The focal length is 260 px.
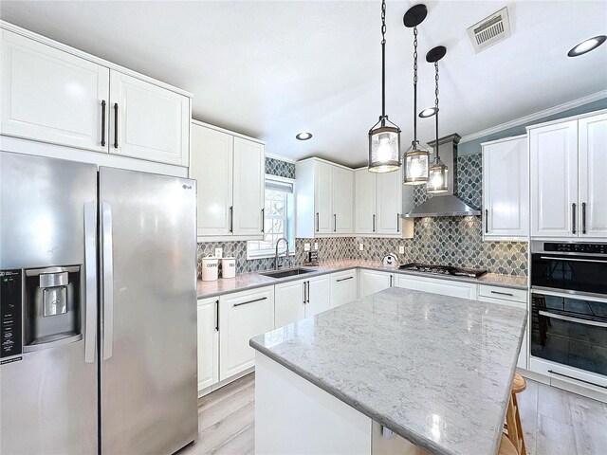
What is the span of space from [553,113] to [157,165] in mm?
3841

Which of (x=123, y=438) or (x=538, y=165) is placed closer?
(x=123, y=438)

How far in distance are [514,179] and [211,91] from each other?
3131mm

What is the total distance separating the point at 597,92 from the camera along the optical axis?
2.43m

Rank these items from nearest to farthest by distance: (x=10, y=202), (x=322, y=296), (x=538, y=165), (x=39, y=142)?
(x=10, y=202) < (x=39, y=142) < (x=538, y=165) < (x=322, y=296)

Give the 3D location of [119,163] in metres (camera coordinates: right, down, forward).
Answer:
(-1.12, -0.39, 1.60)

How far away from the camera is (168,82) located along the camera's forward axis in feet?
6.64

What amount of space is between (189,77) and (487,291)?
135 inches

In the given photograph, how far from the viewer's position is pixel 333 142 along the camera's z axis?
3.43 metres

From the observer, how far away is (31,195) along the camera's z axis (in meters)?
1.18

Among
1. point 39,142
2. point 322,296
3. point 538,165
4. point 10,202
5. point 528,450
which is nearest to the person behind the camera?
point 10,202

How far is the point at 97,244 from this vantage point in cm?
135

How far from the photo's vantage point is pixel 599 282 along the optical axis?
85.2 inches

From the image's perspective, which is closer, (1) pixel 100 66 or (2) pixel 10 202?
(2) pixel 10 202

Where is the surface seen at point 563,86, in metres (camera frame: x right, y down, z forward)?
(2.34, -1.26, 2.34)

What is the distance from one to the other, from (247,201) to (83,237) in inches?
63.8

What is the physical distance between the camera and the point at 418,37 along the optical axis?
1.75 metres

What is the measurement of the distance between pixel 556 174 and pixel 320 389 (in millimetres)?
2888

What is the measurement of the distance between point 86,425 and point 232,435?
941 millimetres

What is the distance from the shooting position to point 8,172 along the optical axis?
1136 millimetres

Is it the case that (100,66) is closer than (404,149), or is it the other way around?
(100,66)

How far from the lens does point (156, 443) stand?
1.60 metres

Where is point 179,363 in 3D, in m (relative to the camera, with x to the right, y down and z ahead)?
(-0.80, 0.88, 1.69)
